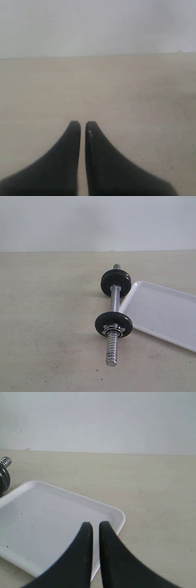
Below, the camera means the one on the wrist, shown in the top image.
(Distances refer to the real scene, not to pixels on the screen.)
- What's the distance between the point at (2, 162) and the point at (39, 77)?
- Around 27.3 centimetres.
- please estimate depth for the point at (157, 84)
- Around 51.1 centimetres.
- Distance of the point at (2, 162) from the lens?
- Around 30.8 centimetres.
